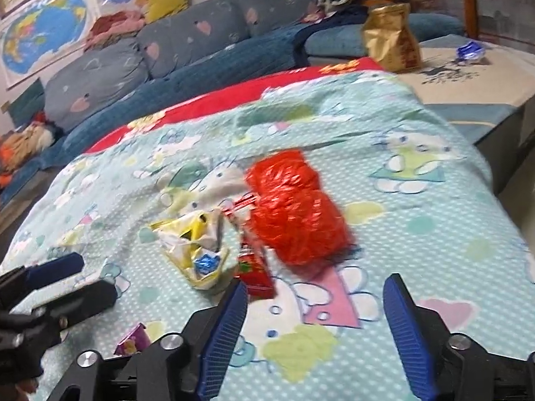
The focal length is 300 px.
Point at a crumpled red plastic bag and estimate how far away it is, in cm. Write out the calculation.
Location: (296, 209)
Edge pixels: (255, 235), (326, 192)
Apparent span = sqrt((326 - 255)**2 + (235 - 192)**2) = 83 px
True span ~ 5.9 cm
Distance from the camera = focal length * true span / apparent span = 300 * 5.9 / 83 = 21.3 cm
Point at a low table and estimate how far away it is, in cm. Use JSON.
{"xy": [496, 82], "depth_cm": 77.1}
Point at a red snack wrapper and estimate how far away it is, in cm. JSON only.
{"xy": [255, 272], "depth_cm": 20.7}
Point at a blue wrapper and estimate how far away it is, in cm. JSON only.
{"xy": [471, 48], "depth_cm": 92.0}
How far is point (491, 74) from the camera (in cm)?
83.1
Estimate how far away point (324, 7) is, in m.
2.167
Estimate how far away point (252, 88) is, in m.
0.585
